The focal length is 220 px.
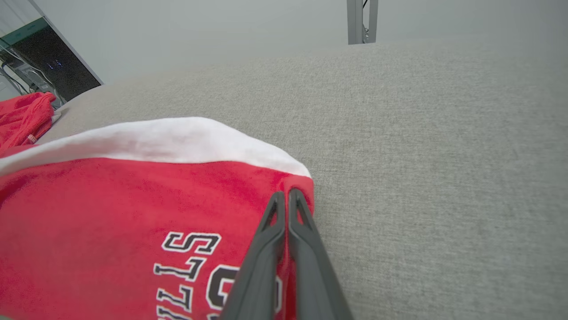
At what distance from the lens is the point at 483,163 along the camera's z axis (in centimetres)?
12.9

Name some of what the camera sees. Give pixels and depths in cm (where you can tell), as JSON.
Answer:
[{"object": "garment", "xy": [110, 214]}, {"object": "grey post", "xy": [358, 23], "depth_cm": 51.2}, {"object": "white band", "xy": [155, 140]}]

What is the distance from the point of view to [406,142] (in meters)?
0.151

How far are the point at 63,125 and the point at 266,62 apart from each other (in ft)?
1.144

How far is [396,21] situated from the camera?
0.488 metres

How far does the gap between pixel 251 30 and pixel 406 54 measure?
48.7 cm

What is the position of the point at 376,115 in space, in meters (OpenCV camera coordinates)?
(0.074, -0.050, 0.175)

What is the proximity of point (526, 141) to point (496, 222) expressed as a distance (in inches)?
2.71

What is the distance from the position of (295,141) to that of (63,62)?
78.92 inches

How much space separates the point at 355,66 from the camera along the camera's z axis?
239 millimetres

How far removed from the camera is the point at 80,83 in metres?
1.469

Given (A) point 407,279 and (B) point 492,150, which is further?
(B) point 492,150

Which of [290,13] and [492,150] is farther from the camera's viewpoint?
[290,13]

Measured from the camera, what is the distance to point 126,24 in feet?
2.138

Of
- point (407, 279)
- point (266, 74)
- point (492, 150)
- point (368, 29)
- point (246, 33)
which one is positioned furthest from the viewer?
point (246, 33)

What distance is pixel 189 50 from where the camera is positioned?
2.209 ft

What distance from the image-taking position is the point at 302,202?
0.307 feet

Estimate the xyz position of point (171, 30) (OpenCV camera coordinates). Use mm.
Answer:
(-330, -437, 633)
